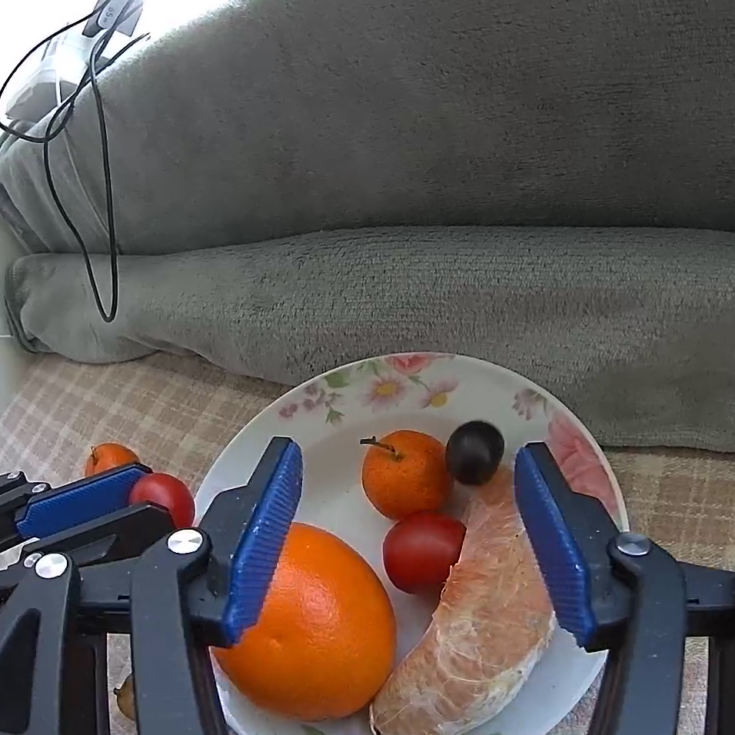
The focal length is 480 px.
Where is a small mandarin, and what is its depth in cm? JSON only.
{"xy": [405, 473], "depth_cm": 17.1}
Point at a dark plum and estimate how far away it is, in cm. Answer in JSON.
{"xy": [476, 453], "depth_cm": 16.4}
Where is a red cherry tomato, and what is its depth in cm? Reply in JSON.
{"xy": [163, 499], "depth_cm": 13.5}
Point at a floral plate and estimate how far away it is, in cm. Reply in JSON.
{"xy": [563, 430], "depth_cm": 16.7}
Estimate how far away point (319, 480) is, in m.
0.208
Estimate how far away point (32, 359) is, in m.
0.418
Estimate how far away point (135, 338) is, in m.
0.305
